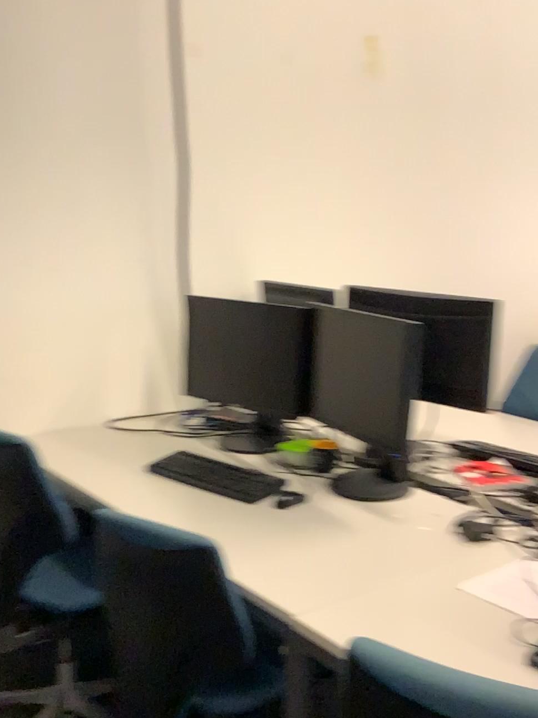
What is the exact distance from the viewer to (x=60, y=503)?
7.78 ft

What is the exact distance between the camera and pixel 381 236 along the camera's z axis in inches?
158

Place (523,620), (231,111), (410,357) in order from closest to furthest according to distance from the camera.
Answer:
1. (523,620)
2. (410,357)
3. (231,111)

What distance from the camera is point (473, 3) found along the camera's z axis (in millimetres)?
4094

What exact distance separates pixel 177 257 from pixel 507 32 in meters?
2.03

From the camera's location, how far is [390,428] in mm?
2447

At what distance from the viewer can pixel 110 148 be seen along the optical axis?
3.15 m

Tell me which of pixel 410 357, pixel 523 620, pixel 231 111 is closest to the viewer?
pixel 523 620

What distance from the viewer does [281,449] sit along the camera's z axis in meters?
2.87

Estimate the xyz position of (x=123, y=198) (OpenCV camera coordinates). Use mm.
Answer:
(-525, -573, 3210)

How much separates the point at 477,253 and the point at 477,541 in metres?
2.42

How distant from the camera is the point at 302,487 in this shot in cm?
259

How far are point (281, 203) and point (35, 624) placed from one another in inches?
76.7

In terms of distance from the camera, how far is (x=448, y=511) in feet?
7.95

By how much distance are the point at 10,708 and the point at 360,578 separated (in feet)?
4.42

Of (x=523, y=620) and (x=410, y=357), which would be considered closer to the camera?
(x=523, y=620)

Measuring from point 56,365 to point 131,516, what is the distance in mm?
994

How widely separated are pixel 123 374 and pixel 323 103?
1.38 metres

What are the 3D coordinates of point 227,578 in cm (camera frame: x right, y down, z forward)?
(-9, 50, 199)

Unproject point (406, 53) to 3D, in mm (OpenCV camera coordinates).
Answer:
(587, -1306, 3905)

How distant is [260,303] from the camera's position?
307 cm

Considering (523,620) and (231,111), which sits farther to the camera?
(231,111)
